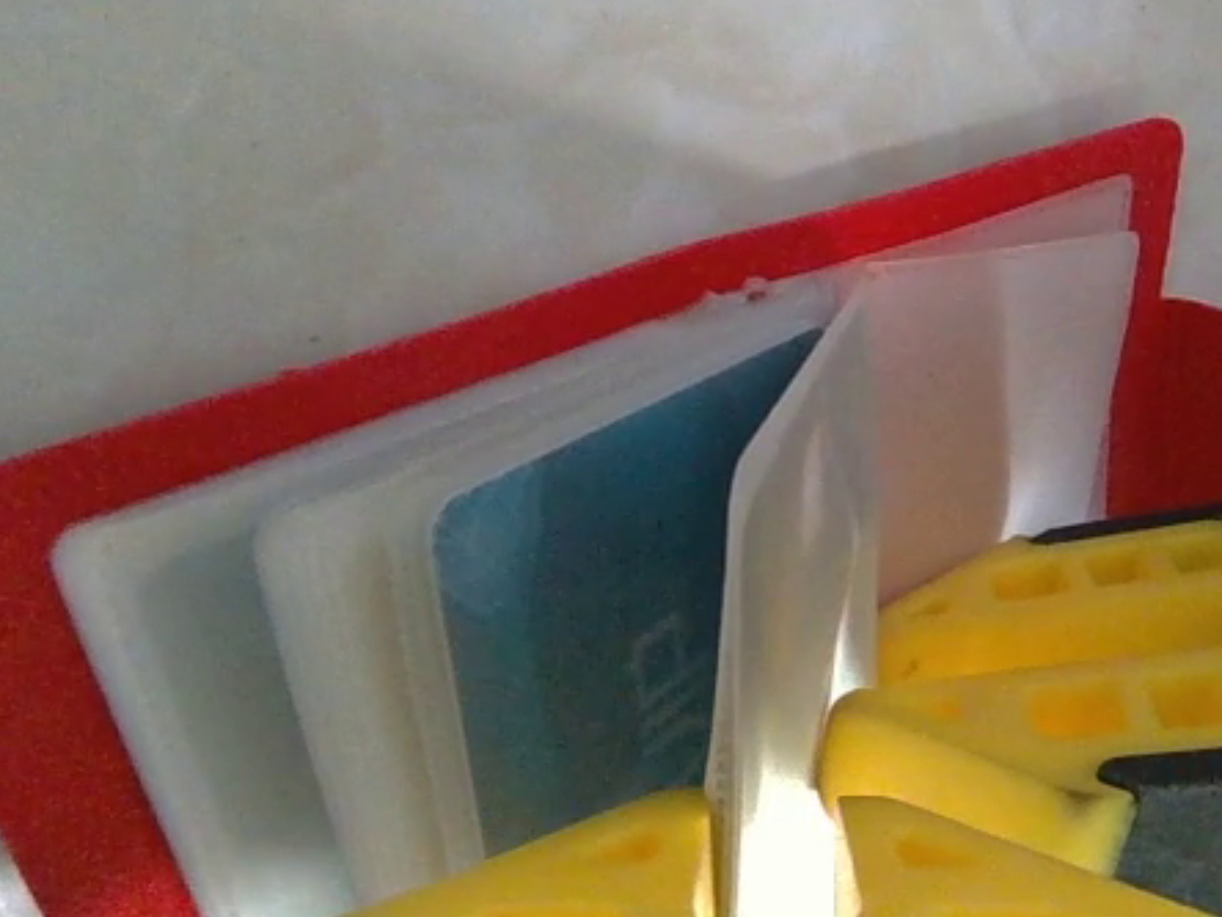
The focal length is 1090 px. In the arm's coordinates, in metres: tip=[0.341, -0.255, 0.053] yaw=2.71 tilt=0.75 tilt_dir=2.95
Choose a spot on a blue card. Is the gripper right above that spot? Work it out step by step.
Blue card: at (598, 609)
Spot straight below the gripper: (629, 740)
Gap right in the picture ≈ -0.003 m
Gap up in the picture ≈ 0.016 m
Picture right, in the arm's axes = (cos(yaw), sin(yaw)) = (cos(2.71), sin(2.71)) = (-0.908, 0.418)
Picture up, in the arm's axes = (-sin(yaw), cos(yaw)) = (-0.418, -0.908)
Move = gap right × picture right + gap up × picture up = -0.003 × (-0.908, 0.418) + 0.016 × (-0.418, -0.908) = (-0.004, -0.016) m
New position = tip + move = (0.341, -0.255) + (-0.004, -0.016) = (0.337, -0.271) m
Length of the move = √((-0.004)² + (-0.016)²) = 0.016 m
Lined up (within 0.02 m)? 0.016 < 0.02, so yes
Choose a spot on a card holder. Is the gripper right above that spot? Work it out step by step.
Card holder: at (75, 582)
Spot straight below the gripper: (629, 740)
Gap right in the picture ≈ -0.043 m
Gap up in the picture ≈ 0.026 m
Picture right, in the arm's axes = (cos(yaw), sin(yaw)) = (cos(2.71), sin(2.71)) = (-0.908, 0.418)
Picture up, in the arm's axes = (-sin(yaw), cos(yaw)) = (-0.418, -0.908)
Move = gap right × picture right + gap up × picture up = -0.043 × (-0.908, 0.418) + 0.026 × (-0.418, -0.908) = (0.028, -0.042) m
New position = tip + move = (0.341, -0.255) + (0.028, -0.042) = (0.369, -0.297) m
Length of the move = √(0.028² + (-0.042)²) = 0.050 m
Lined up (within 0.02 m)? 0.050 ≥ 0.02, so no
